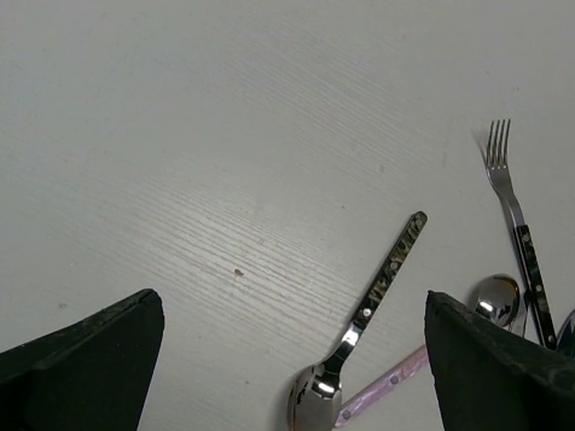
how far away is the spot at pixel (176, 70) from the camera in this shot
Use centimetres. 38.0 centimetres
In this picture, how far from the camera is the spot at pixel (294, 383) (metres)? 0.339 metres
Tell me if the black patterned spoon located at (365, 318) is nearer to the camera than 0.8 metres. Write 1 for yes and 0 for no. 1
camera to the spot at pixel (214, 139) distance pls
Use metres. 0.372 metres
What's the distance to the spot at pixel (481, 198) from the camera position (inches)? 16.8 inches
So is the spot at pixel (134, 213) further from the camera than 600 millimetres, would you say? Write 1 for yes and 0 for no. 0
